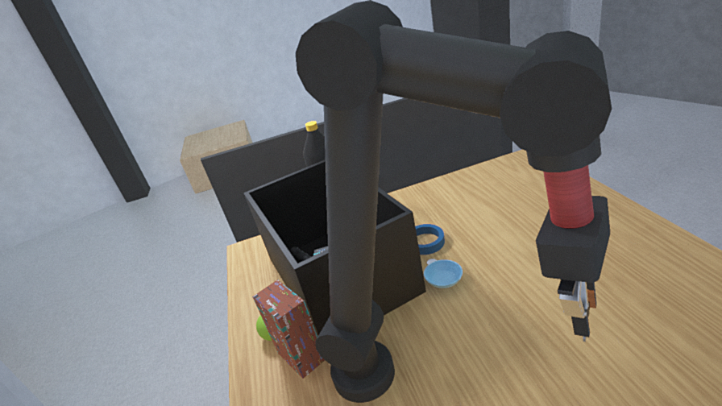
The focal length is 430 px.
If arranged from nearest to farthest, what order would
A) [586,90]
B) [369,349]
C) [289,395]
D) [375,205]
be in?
[586,90]
[375,205]
[369,349]
[289,395]

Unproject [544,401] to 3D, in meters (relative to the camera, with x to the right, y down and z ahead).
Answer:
(0.302, 0.327, 0.711)

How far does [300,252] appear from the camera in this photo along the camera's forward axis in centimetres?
115.2

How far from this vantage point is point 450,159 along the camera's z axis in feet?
5.433

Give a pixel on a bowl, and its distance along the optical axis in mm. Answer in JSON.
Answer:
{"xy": [443, 273], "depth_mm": 1009}

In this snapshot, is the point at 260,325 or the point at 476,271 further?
the point at 476,271

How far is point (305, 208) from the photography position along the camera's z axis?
3.861 ft

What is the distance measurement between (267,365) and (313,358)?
0.376ft

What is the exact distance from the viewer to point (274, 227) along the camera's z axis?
3.788 feet

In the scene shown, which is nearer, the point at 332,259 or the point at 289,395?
the point at 332,259

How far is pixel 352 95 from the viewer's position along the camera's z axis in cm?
44.3

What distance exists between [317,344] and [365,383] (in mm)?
120

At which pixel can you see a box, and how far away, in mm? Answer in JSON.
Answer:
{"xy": [289, 327], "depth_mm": 782}

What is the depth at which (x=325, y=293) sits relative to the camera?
0.839 m

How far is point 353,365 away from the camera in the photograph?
72.7 centimetres

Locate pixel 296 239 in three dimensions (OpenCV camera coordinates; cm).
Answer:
(-18.1, 10.2, 120.1)

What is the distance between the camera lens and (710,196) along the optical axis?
210.2 centimetres

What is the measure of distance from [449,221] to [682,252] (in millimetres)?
518

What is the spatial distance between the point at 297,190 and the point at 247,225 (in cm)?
48.1
